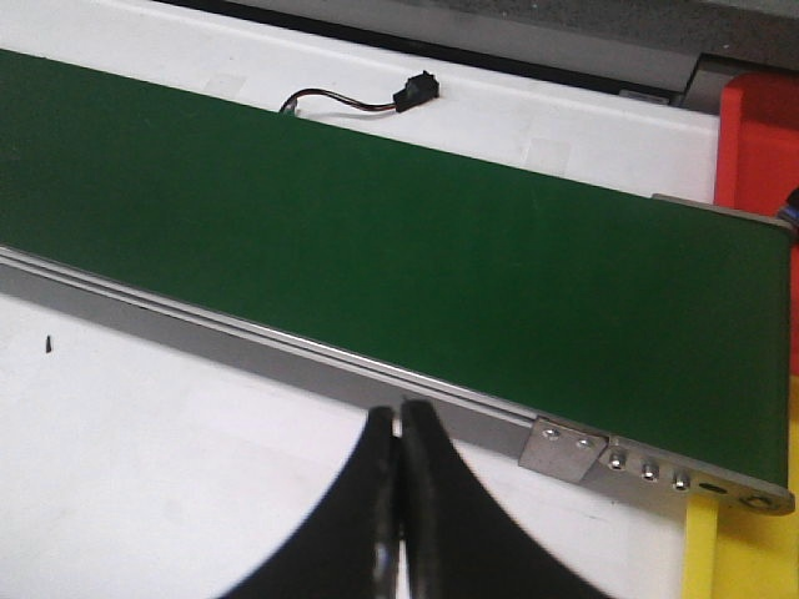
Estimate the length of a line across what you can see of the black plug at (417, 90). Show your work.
Real size ≈ 4.0 cm
Edges: (394, 101), (437, 81)
Apparent size = √((437 - 394)² + (101 - 81)²) = 47 px
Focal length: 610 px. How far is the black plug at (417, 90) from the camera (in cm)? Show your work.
Depth = focal length × real size / apparent size = 610 × 4.0 / 47 = 51.9 cm
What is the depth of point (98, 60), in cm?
55.3
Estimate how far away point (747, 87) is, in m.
0.462
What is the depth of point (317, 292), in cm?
32.9
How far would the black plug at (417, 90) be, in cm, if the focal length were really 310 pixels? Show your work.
Depth = focal length × real size / apparent size = 310 × 4.0 / 47 = 26.4 cm
